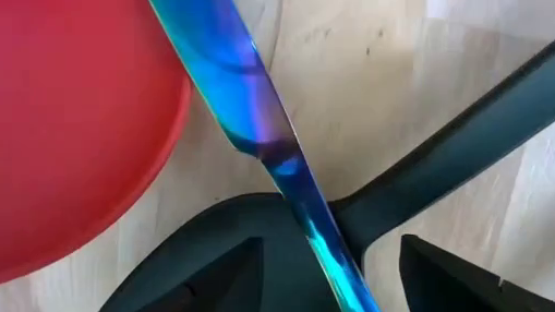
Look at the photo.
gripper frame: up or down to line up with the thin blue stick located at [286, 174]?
up
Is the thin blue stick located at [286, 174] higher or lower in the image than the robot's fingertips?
higher
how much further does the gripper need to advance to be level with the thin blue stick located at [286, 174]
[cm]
1.5
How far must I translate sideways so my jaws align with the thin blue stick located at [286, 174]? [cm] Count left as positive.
1.7
